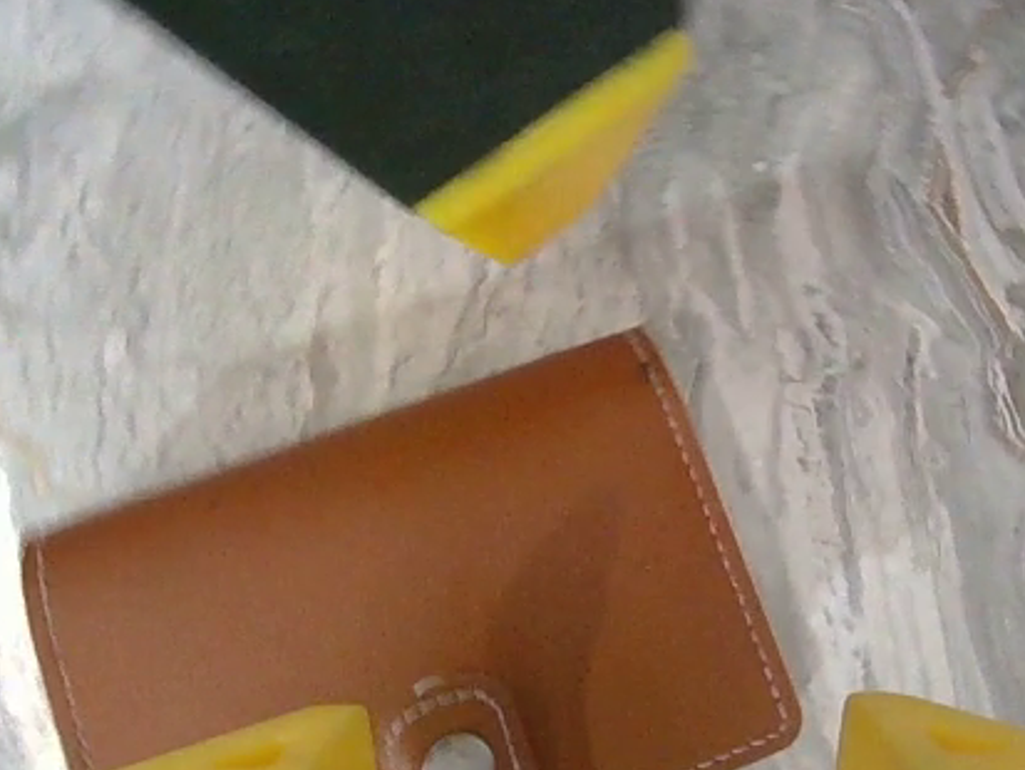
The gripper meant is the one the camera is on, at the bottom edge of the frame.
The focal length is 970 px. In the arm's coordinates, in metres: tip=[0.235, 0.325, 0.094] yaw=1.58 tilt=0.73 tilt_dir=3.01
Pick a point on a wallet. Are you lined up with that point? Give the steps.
Wallet: pixel (502, 565)
Where the gripper would land, going straight down: (562, 716)
Offset right in the picture ≈ -0.010 m
Offset up in the picture ≈ 0.023 m
Picture right, in the arm's axes = (cos(yaw), sin(yaw)) = (cos(1.58), sin(1.58)) = (-0.009, 1.000)
Picture up, in the arm's axes = (-sin(yaw), cos(yaw)) = (-1.000, -0.009)
Move = offset right × picture right + offset up × picture up = -0.010 × (-0.009, 1.000) + 0.023 × (-1.000, -0.009) = (-0.023, -0.010) m
Goal = tip + move = (0.235, 0.325) + (-0.023, -0.010) = (0.212, 0.315) m
Length of the move = √((-0.023)² + (-0.010)²) = 0.025 m
Lined up (within 0.02 m)? 0.025 ≥ 0.02, so no
